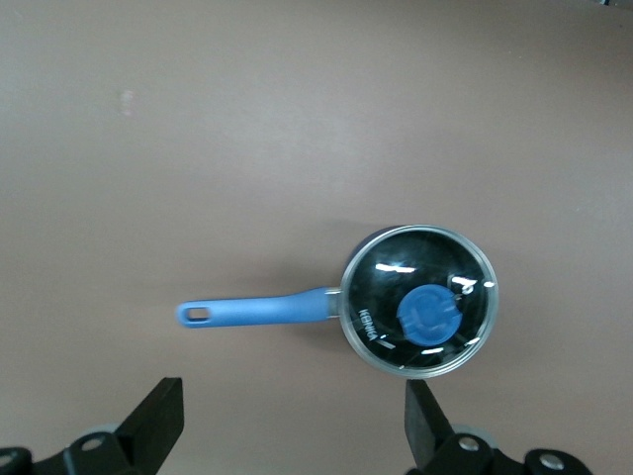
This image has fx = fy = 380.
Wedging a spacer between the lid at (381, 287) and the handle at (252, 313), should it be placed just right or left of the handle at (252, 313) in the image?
right
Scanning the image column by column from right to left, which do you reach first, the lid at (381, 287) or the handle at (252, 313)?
the lid
